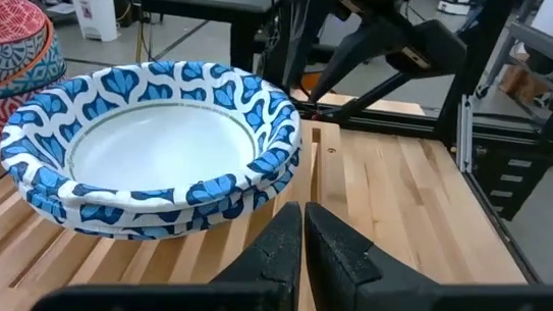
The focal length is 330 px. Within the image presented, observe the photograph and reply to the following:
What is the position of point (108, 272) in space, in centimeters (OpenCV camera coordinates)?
(-9.8, 6.8, 18.8)

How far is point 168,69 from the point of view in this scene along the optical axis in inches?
11.19

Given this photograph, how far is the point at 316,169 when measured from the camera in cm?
29.5

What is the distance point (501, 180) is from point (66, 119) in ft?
2.78

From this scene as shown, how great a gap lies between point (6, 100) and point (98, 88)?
0.06 metres

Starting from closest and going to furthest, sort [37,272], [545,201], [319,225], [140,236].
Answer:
1. [319,225]
2. [140,236]
3. [37,272]
4. [545,201]

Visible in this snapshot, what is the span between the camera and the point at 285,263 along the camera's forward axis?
65 mm

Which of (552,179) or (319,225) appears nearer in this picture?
(319,225)

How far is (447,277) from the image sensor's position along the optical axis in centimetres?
41.7

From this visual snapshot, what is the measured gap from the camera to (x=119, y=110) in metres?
0.27

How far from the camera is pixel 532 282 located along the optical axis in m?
0.42

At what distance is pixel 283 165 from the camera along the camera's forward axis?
194mm

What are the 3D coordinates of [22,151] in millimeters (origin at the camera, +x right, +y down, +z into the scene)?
(-138, -2, 176)

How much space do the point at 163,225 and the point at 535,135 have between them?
86.3 cm

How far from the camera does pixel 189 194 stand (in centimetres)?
15.8

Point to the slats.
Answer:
(5,242)

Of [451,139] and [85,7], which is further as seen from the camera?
[85,7]

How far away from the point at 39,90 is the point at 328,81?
0.22m
